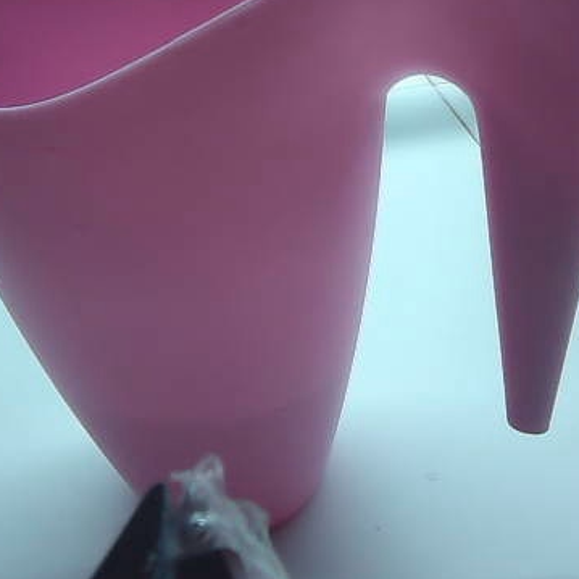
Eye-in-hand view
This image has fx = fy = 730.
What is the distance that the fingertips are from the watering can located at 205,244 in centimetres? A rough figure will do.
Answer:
about 9 cm
